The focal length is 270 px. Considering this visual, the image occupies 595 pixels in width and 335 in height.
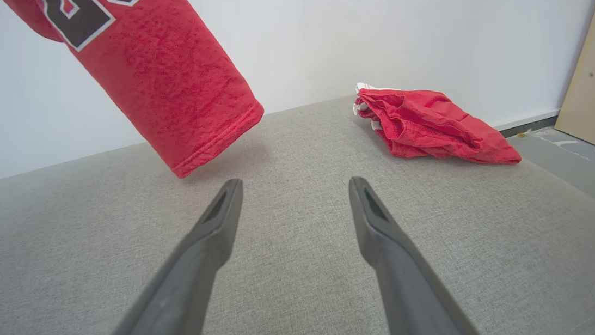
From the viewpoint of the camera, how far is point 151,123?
285 millimetres

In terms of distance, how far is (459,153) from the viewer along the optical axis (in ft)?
0.93

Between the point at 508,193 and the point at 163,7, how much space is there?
1.249ft

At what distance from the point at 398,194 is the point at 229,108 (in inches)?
8.00

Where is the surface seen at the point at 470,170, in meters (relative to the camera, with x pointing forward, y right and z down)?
(0.283, 0.190, 0.003)

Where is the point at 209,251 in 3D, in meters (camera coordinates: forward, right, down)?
(0.076, -0.026, 0.024)

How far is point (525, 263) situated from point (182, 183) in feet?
1.15

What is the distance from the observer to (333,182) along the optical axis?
0.29m

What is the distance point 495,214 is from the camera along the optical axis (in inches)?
9.17

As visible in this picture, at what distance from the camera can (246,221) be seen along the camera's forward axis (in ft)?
0.84

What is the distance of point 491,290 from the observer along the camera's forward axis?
18.3cm

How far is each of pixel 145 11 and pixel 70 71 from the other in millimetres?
454

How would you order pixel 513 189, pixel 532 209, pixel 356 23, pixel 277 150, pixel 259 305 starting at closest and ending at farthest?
pixel 259 305, pixel 532 209, pixel 513 189, pixel 277 150, pixel 356 23

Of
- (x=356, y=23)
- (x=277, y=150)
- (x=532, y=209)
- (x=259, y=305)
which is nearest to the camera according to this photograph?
(x=259, y=305)

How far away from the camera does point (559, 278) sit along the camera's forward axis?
0.18m

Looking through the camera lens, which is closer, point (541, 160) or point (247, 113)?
point (247, 113)

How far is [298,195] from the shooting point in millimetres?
281

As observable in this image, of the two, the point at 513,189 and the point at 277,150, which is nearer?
the point at 513,189

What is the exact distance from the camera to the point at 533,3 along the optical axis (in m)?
0.69

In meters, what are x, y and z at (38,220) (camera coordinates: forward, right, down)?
(0.298, -0.298, 0.061)

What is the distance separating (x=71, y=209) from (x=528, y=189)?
50.5 cm

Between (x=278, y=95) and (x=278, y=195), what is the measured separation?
0.45 m

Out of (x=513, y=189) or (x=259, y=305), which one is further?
(x=513, y=189)
